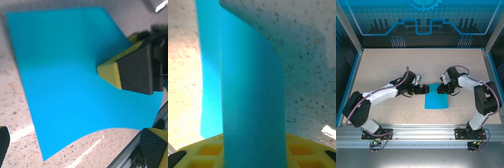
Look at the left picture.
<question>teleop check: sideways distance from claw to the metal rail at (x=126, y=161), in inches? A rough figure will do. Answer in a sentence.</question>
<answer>Laterally, the metal rail at (x=126, y=161) lies away from the gripper tips by 5 in right.</answer>
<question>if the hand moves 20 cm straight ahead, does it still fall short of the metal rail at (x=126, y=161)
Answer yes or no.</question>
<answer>No.</answer>
